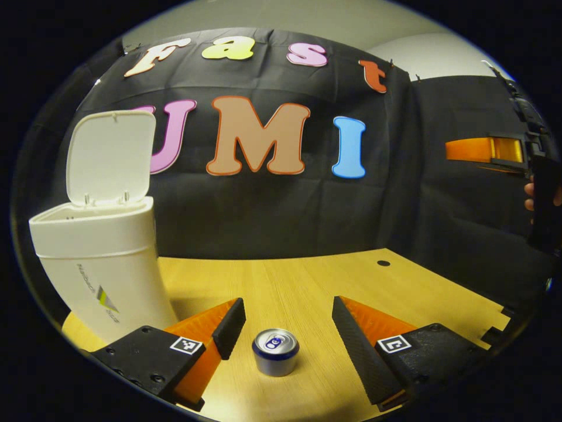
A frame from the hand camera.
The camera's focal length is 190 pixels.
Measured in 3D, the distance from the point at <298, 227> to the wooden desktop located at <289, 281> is 23.7 centimetres.
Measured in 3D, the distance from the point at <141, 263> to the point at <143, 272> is 1.3 centimetres.
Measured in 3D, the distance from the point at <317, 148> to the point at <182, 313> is 67.0 centimetres.
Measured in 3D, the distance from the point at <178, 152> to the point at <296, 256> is 59.8 centimetres.
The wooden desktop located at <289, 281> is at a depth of 49.6 centimetres.
